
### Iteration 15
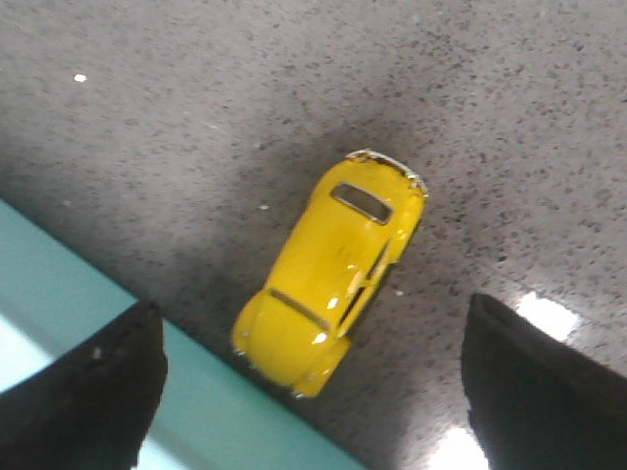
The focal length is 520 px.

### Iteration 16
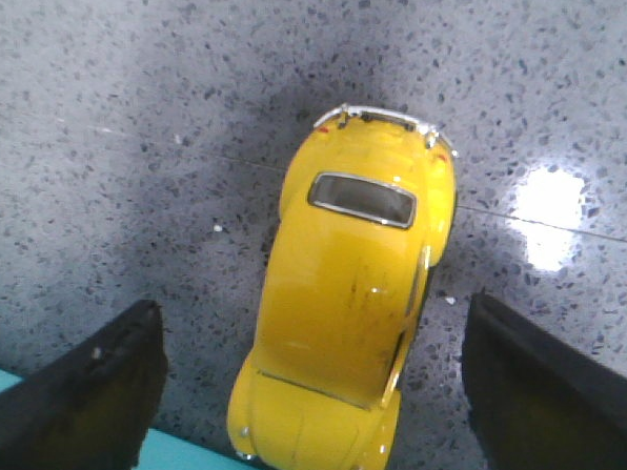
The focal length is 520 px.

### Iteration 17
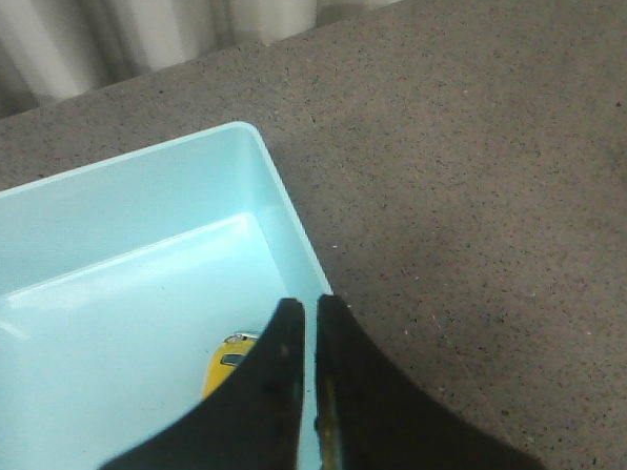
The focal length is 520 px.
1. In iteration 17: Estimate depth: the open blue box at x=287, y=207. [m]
~0.300 m
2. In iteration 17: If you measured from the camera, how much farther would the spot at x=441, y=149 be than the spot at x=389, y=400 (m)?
~0.370 m
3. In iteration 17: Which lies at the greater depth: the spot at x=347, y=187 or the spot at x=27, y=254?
The spot at x=347, y=187
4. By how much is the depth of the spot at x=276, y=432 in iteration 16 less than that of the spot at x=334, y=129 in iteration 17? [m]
0.310 m
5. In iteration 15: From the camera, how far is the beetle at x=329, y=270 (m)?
~0.198 m
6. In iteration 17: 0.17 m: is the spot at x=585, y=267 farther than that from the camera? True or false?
True
